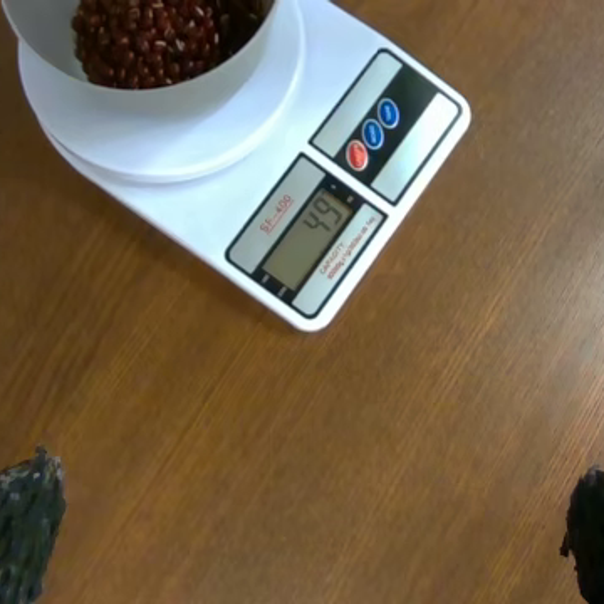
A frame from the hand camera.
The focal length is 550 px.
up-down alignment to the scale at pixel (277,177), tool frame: 0.007 metres up
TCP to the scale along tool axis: 0.208 metres
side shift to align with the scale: 0.024 metres left
